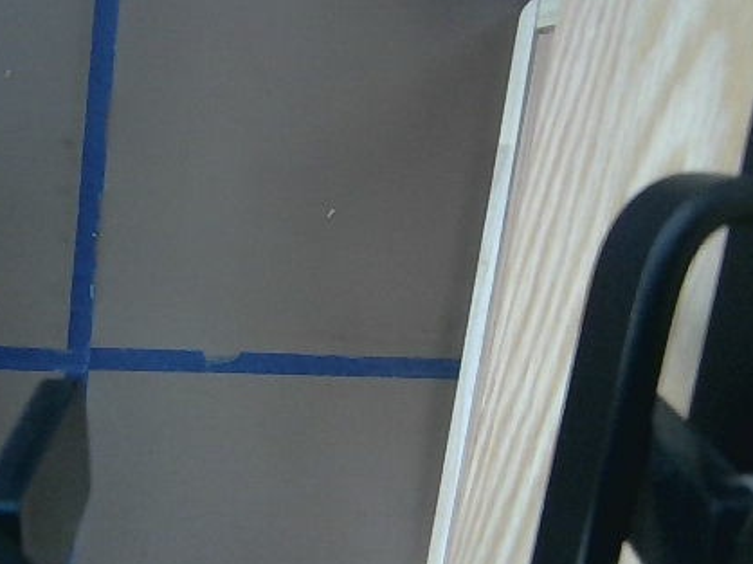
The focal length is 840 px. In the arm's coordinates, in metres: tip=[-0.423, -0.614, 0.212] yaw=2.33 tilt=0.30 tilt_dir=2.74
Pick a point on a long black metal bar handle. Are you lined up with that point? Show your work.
Long black metal bar handle: at (656, 235)
Going straight down, the gripper lands at: (183, 245)
Error right in the picture ≈ 0.039 m
Error up in the picture ≈ 0.034 m
Picture right, in the arm's axes = (cos(yaw), sin(yaw)) = (cos(2.33), sin(2.33)) = (-0.688, 0.725)
Picture up, in the arm's axes = (-sin(yaw), cos(yaw)) = (-0.725, -0.688)
Move = error right · picture right + error up · picture up = 0.039 · (-0.688, 0.725) + 0.034 · (-0.725, -0.688) = (-0.051, 0.005) m
New position = tip + move = (-0.423, -0.614) + (-0.051, 0.005) = (-0.474, -0.609) m
Distance to move = √((-0.051)² + 0.005²) = 0.051 m
Lined up (within 0.02 m)? 0.051 ≥ 0.02, so no
